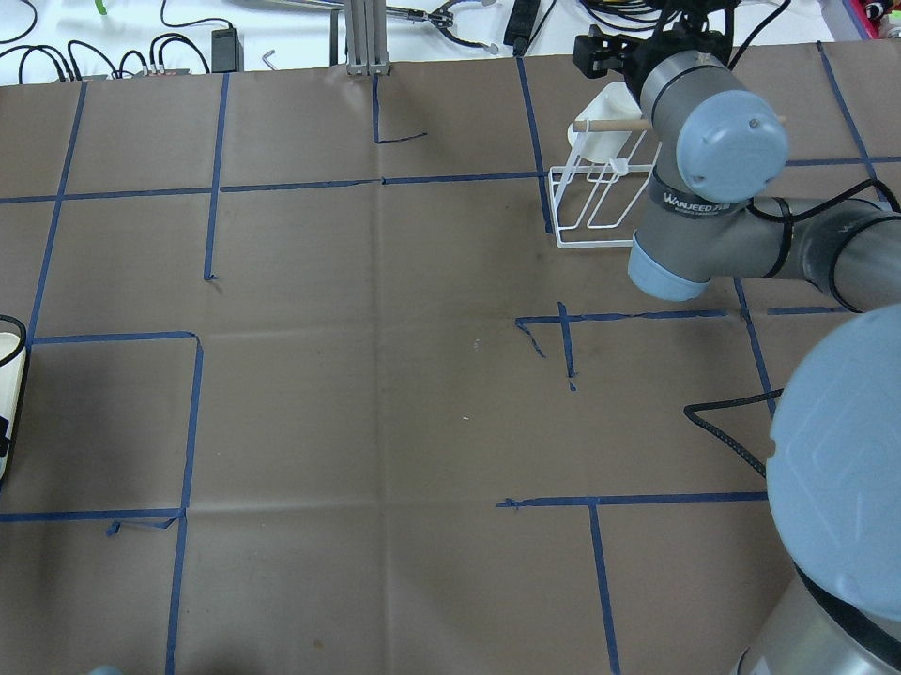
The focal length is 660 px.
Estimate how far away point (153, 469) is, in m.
0.825
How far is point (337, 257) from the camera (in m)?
0.936
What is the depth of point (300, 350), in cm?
87.4
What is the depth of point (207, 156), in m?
1.028
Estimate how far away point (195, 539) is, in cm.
78.1
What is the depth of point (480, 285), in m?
0.904
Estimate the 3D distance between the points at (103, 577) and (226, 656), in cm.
17.5
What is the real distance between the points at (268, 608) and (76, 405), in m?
0.368
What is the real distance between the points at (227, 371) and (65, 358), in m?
0.229
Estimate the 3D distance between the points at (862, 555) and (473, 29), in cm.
116.8
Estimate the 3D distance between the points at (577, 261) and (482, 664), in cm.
53.0
